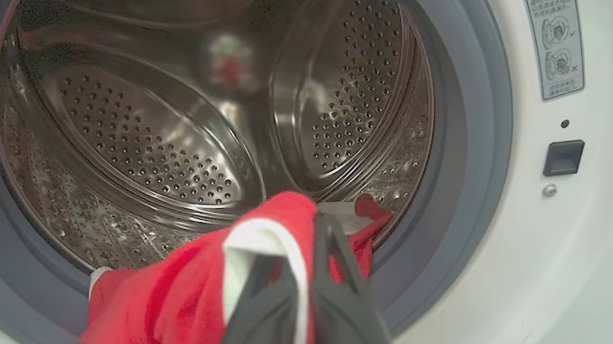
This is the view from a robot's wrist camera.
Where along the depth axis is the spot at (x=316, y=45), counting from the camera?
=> Close to 21.4 in.
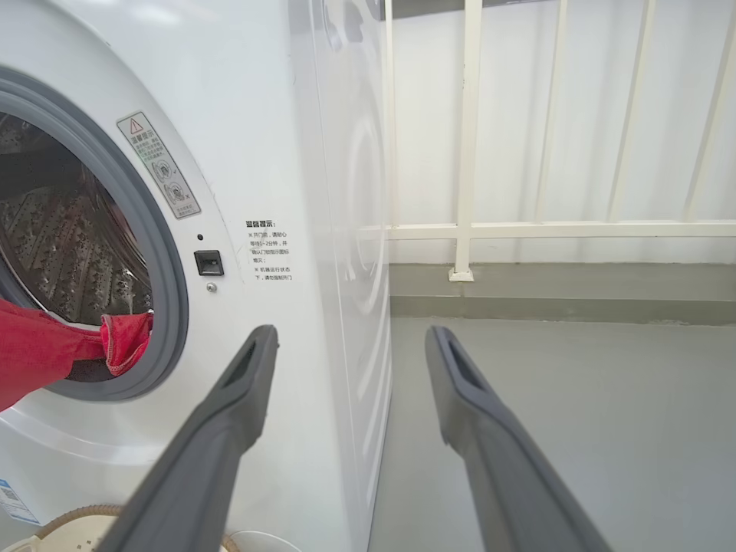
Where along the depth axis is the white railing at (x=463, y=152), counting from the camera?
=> Close to 42.9 in.
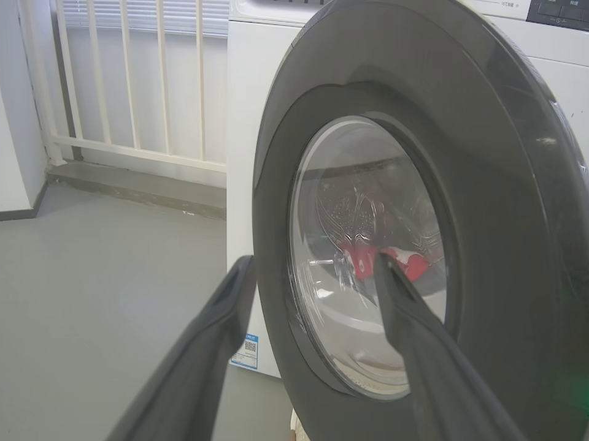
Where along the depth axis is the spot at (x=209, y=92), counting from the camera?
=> Close to 53.2 in.
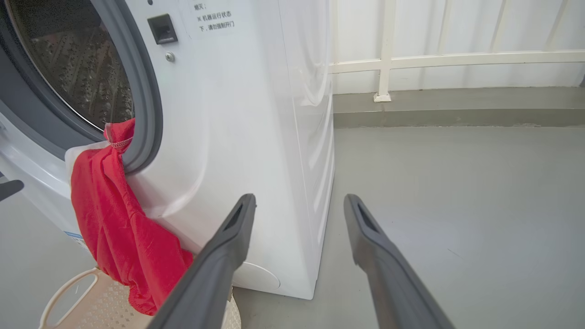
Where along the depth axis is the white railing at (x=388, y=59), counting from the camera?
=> Close to 36.6 in.
